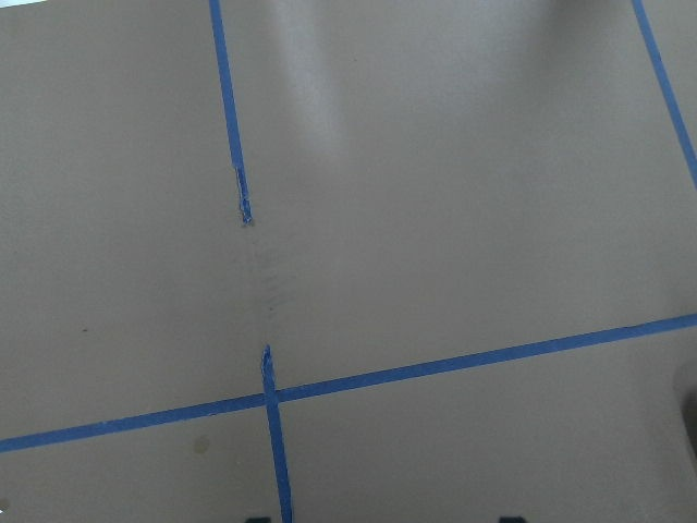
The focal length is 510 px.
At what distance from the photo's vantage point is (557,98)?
46.5cm

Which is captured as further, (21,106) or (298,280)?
(21,106)

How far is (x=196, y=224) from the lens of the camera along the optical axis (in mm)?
440

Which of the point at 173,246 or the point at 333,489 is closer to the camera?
the point at 333,489

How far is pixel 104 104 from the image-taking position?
0.464 m

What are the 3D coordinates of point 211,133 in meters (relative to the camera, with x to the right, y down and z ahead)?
(-0.124, -0.119, 0.458)

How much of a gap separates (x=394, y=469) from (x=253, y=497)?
0.369ft

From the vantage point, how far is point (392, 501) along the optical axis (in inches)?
15.50

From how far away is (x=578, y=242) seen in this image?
1.432 feet

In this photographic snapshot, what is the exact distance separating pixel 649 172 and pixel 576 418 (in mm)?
227

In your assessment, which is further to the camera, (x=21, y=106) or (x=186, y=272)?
(x=21, y=106)

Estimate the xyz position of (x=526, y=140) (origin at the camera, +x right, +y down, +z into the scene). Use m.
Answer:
(0.160, -0.112, 0.456)

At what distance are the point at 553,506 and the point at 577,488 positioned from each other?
23mm

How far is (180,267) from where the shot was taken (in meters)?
0.432

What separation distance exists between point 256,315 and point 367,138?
185 mm

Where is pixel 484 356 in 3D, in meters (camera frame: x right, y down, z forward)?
(0.111, 0.076, 0.417)

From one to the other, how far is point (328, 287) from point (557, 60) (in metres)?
0.302

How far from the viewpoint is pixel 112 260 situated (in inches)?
17.07

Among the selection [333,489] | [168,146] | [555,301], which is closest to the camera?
[333,489]

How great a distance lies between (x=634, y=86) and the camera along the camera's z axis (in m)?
0.467

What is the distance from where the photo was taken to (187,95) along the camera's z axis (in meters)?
0.466

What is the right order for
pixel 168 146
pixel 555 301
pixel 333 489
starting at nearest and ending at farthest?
pixel 333 489, pixel 555 301, pixel 168 146

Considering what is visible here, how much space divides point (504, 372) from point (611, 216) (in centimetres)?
16.7
